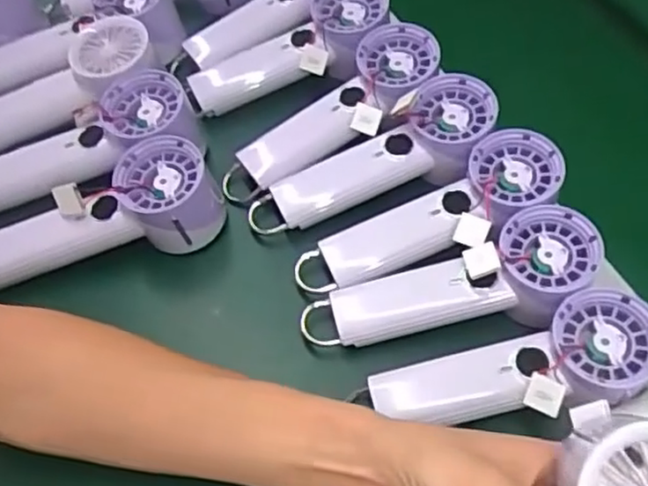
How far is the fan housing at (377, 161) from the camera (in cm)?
49.3
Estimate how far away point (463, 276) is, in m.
0.423
